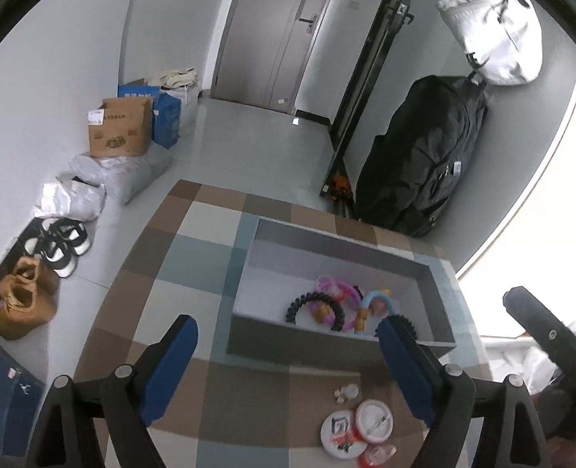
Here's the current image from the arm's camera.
- nearest to cam (point 355,359|the table located at 190,261): point 355,359
- further back: point 231,263 or point 433,72: point 433,72
- more distant: point 326,230 or the black backpack: the black backpack
